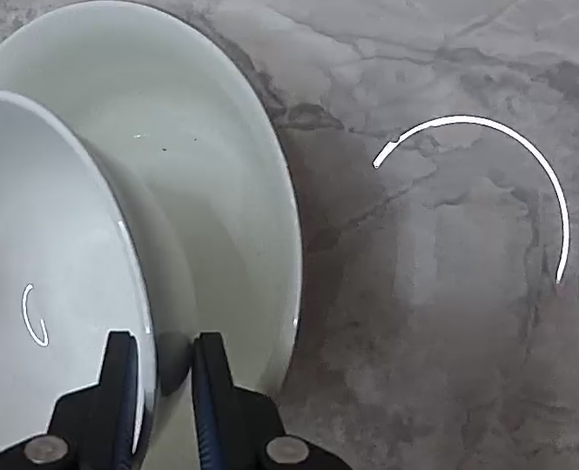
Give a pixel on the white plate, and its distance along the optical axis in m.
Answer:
(209, 166), 0.155 m

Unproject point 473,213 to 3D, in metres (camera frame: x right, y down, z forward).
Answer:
(0.056, -0.006, 0.154)

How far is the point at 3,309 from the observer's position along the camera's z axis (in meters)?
0.150

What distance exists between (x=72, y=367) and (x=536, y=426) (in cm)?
14.8

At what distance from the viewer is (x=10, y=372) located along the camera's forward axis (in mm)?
150

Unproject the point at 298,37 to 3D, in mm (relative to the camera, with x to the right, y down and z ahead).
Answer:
(5, -66, 173)

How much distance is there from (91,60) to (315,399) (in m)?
0.134

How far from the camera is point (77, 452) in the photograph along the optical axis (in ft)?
0.242

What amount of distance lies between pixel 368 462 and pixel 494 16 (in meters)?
0.146

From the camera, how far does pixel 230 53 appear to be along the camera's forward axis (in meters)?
0.183

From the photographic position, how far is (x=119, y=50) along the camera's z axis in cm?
15.7

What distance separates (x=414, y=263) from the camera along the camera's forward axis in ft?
0.528

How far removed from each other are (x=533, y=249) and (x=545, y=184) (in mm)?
19

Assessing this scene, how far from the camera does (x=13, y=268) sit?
14.9 centimetres

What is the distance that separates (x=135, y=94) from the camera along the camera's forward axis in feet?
0.529
